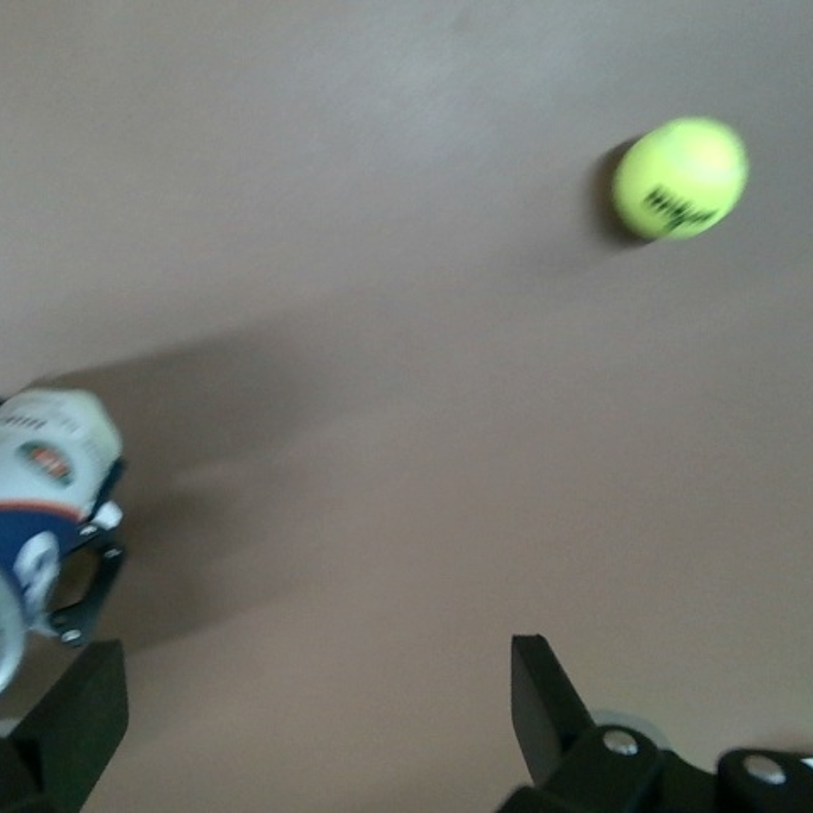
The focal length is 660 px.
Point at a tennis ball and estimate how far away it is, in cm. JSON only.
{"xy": [681, 178], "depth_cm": 36.5}
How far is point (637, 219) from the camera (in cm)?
39.5
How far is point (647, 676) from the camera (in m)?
0.54
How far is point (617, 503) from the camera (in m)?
0.49
